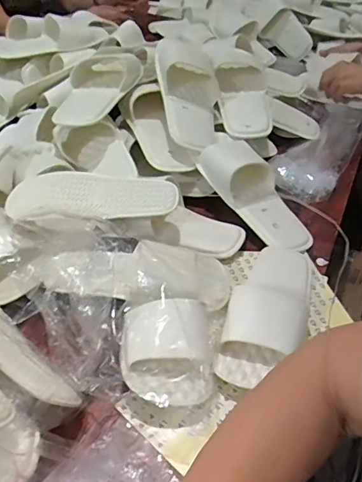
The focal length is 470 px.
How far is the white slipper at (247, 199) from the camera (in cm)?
74.3
